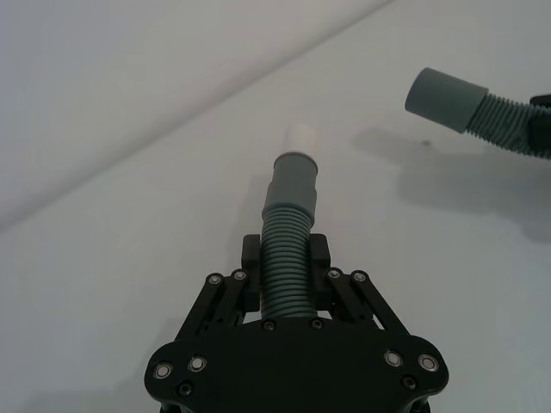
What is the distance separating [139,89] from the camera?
1.022 feet

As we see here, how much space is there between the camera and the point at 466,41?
31.7 cm

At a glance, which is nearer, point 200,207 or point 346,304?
point 346,304

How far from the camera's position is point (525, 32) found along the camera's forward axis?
0.312 metres

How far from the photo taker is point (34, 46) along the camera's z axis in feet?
0.793

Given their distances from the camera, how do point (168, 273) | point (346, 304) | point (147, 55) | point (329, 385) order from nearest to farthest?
point (329, 385), point (346, 304), point (168, 273), point (147, 55)

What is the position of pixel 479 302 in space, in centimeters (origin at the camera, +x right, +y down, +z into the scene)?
(10.4, 4.8, 16.9)

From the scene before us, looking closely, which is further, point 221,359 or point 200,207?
point 200,207

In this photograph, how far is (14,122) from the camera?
0.262 meters

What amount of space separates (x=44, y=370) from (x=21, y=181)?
16.8 centimetres

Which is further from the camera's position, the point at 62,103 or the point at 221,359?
the point at 62,103

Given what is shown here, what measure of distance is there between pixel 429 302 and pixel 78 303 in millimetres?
208

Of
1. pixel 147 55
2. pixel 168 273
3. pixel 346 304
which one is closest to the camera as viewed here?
pixel 346 304

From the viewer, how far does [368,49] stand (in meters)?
0.336

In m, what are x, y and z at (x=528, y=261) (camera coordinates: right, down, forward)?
(0.135, 0.029, 0.179)

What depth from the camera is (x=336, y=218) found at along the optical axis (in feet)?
0.705

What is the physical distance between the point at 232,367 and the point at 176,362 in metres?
0.016

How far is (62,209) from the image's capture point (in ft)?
0.881

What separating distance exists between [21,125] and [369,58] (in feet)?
1.011

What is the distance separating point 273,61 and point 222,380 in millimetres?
345

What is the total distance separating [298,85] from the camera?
0.317 m

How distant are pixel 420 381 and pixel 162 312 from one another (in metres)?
0.153

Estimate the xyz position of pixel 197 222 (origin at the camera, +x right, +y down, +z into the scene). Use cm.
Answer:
(-5.3, 1.0, 23.4)
